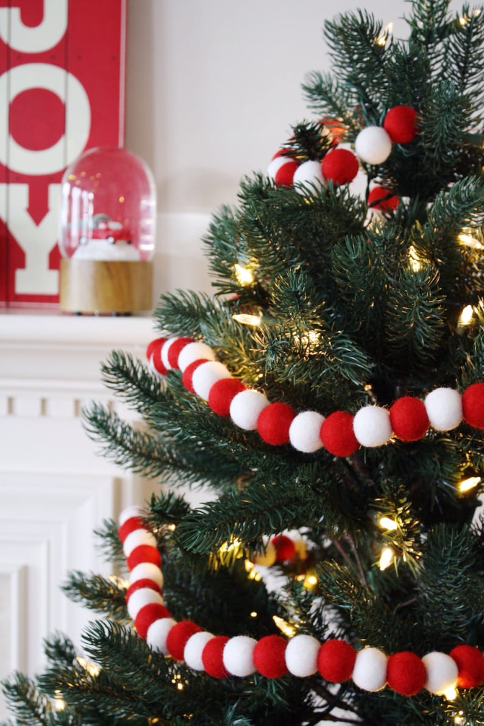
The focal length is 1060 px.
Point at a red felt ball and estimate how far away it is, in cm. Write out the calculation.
Position in the image: (408, 418)
Endpoints: (405, 395), (412, 441)
Apparent size = sqrt((412 - 405)^2 + (441 - 395)^2) = 47 px
Actual size: about 2.6 cm
Distance from the camera = focal length * actual size / apparent size = 1060 * 2.6 / 47 = 58.6 cm
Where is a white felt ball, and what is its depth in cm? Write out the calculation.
Position in the image: (444, 409)
Endpoints: (442, 388), (445, 430)
Apparent size = sqrt((445 - 442)^2 + (430 - 388)^2) = 42 px
Actual size: about 2.4 cm
Distance from the camera = focal length * actual size / apparent size = 1060 * 2.4 / 42 = 60.6 cm
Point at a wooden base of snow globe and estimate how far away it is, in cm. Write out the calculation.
Position in the image: (105, 286)
Endpoints: (60, 285), (152, 287)
Apparent size = sqrt((152 - 60)^2 + (287 - 285)^2) = 92 px
Actual size: about 9.2 cm
Distance from the camera = focal length * actual size / apparent size = 1060 * 9.2 / 92 = 106.0 cm
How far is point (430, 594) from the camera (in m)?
0.657
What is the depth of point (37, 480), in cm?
118.0
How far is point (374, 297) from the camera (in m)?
0.646
